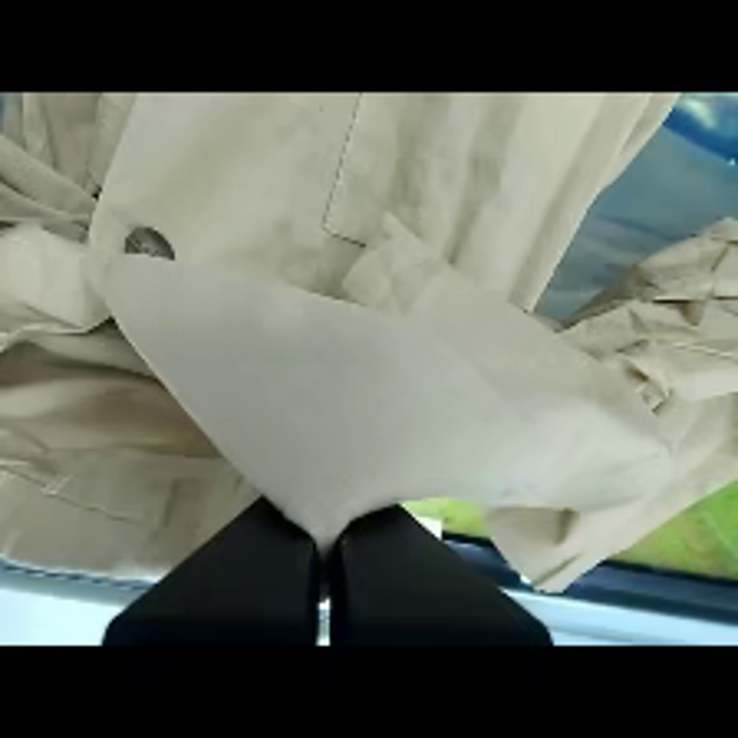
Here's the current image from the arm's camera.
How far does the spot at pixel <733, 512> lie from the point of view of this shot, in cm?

38.4 cm

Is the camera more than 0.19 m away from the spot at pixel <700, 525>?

Yes

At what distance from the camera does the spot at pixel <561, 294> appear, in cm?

35.8 cm

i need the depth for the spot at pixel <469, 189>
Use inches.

12.8 in

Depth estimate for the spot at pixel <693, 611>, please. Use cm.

40.4 cm

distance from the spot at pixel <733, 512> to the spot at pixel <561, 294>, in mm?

145 mm

